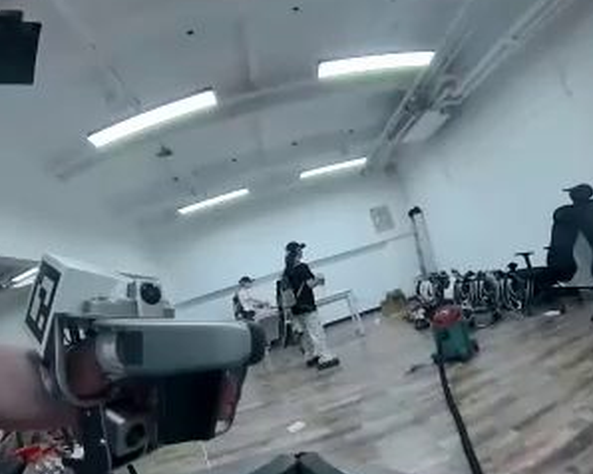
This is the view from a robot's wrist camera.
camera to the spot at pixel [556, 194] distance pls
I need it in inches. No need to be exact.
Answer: 113 inches.
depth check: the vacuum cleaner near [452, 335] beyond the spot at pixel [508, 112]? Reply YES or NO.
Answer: NO.
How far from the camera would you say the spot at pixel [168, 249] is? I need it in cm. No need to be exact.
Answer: 606 centimetres.
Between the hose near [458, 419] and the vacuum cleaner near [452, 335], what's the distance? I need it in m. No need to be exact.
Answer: 0.98 metres.
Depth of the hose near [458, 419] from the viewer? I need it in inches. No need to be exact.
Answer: 52 inches.
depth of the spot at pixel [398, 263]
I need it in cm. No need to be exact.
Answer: 628 centimetres.
